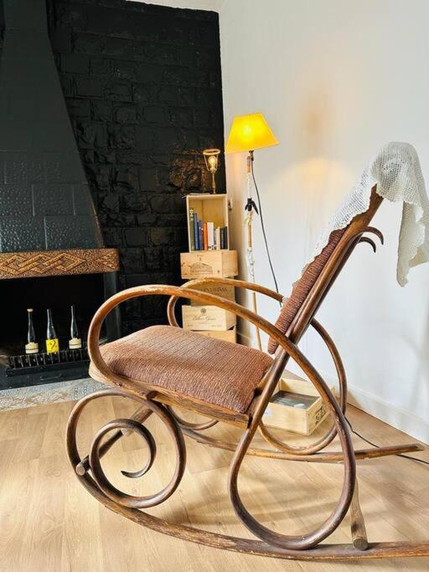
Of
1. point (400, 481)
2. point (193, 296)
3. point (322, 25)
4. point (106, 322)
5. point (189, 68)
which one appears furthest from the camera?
point (189, 68)

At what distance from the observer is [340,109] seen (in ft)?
6.67

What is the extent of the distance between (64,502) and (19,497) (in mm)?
168

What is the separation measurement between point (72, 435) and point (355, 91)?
1.89m

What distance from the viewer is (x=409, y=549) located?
1.04m

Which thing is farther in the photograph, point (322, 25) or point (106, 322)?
point (106, 322)

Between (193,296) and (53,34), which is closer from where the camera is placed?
(193,296)

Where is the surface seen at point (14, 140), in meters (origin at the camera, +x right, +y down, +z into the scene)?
(-1.28, -0.93, 2.62)

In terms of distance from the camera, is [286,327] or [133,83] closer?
[286,327]

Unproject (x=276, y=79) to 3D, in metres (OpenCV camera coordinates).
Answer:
(0.39, -1.29, 2.57)

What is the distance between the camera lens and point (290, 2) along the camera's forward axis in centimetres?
235

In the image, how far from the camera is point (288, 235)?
100 inches

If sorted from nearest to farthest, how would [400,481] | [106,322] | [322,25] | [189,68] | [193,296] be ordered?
[193,296]
[400,481]
[322,25]
[106,322]
[189,68]

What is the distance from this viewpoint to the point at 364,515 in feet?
4.06

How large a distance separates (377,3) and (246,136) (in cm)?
87

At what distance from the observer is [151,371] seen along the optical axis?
45.5 inches

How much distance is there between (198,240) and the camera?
304cm

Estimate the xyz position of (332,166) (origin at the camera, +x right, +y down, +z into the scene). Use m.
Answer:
(0.61, -0.62, 2.12)

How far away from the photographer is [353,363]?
2.05 m

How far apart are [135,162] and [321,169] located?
1575 mm

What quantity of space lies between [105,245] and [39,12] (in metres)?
1.60

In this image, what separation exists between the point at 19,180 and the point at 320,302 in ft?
7.37

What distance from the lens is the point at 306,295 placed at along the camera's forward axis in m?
1.09
